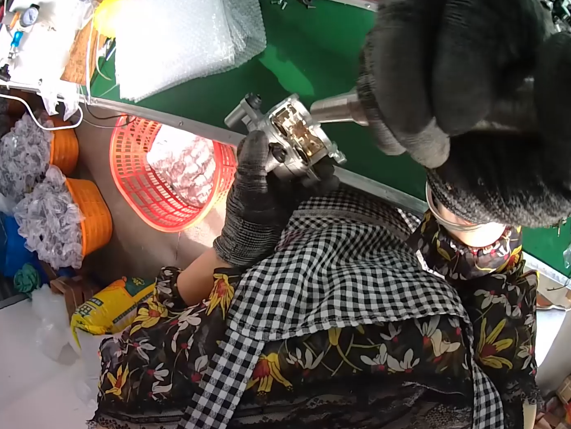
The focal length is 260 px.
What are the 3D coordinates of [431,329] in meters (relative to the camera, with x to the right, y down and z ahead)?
(0.106, 0.084, 0.148)

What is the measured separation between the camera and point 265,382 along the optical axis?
0.14m

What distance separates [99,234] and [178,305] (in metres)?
1.37

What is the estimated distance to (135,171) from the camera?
3.463ft

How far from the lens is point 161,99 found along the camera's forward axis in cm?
36.2

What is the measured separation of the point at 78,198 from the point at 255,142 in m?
1.41

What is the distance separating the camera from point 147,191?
1.05m

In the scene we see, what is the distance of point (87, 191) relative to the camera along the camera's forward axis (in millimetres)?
1154

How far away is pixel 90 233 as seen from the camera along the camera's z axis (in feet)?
3.65

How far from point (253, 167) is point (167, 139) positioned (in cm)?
114.1

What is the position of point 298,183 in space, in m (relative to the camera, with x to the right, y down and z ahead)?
(0.014, -0.033, 0.273)

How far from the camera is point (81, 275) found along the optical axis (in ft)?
4.17

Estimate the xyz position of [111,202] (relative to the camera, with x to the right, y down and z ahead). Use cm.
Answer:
(-115.7, -6.7, 140.6)

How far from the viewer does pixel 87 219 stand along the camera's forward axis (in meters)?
1.07

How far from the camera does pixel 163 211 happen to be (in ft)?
3.33
